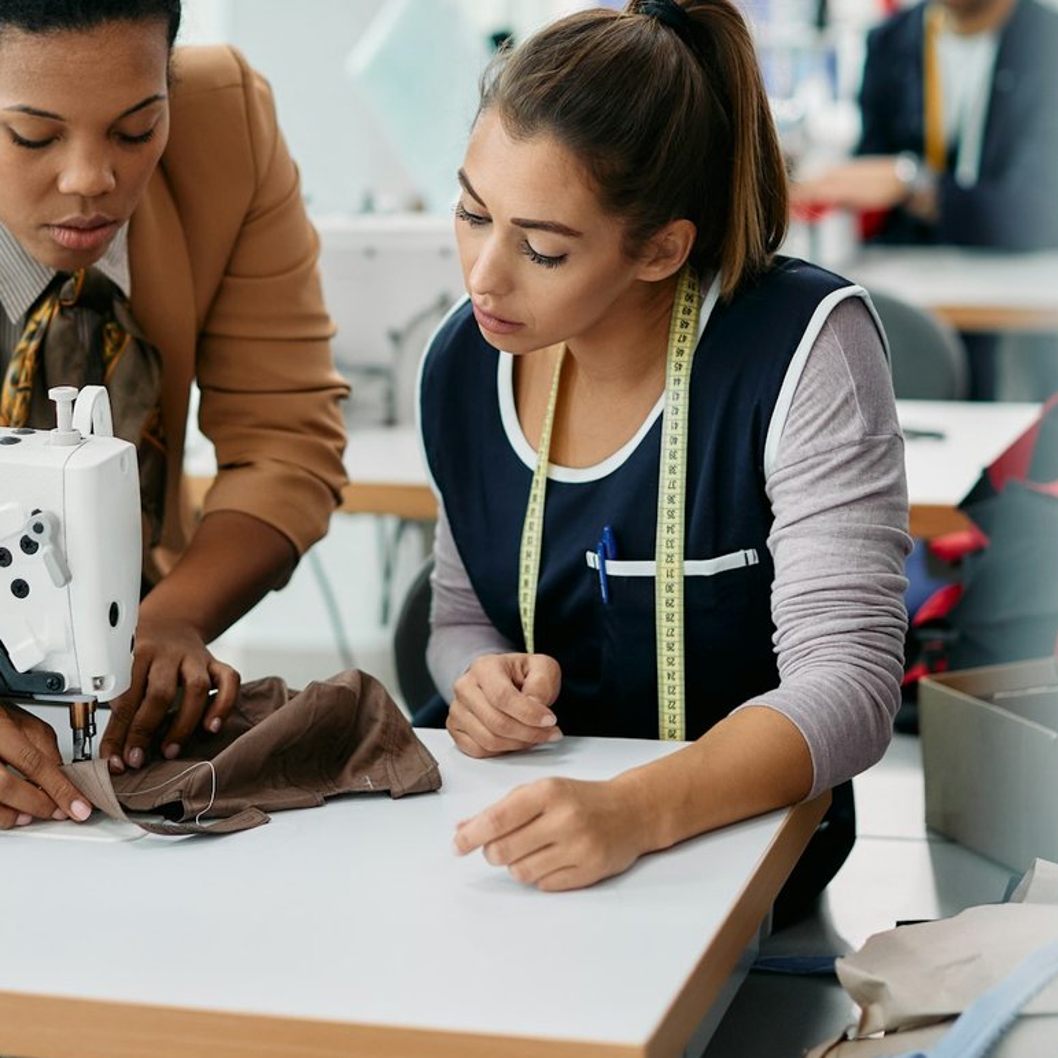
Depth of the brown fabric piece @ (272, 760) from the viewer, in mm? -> Roughly 1865 millimeters.
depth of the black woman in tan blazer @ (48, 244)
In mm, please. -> Roughly 2054 millimeters.
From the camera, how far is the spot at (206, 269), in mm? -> Roughly 2263 millimeters.
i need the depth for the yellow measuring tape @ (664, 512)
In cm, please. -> Roughly 205.2 centimeters.
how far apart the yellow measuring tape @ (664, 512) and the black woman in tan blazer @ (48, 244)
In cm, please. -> Roughly 44.4 centimeters.
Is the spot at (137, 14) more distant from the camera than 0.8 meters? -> Yes.
